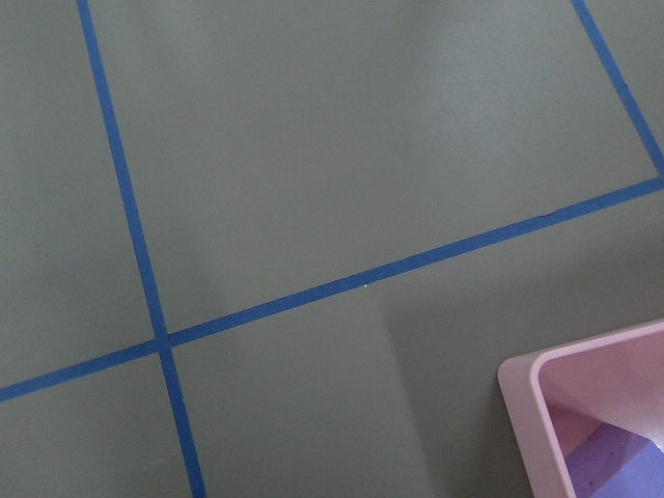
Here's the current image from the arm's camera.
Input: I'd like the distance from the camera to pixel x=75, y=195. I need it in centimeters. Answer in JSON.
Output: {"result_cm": 39.2}
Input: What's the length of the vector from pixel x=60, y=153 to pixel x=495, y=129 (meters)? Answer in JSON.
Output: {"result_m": 0.355}
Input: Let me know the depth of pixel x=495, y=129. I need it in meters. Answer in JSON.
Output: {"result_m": 0.381}
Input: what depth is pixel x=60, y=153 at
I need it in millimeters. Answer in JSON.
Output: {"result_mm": 399}
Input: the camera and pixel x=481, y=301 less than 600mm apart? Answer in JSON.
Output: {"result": true}
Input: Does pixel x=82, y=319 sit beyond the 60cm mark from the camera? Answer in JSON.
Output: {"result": false}
